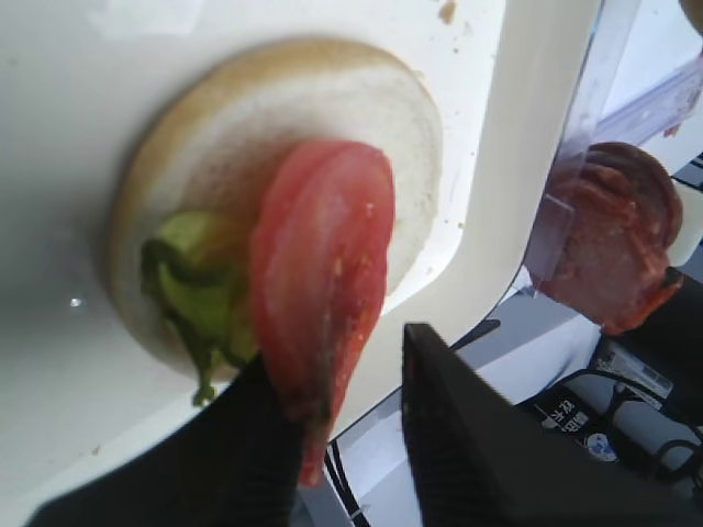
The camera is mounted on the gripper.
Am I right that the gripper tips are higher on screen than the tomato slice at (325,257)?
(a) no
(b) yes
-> (a) no
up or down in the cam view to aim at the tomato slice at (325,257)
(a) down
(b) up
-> (b) up
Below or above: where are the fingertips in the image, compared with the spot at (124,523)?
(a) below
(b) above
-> (b) above
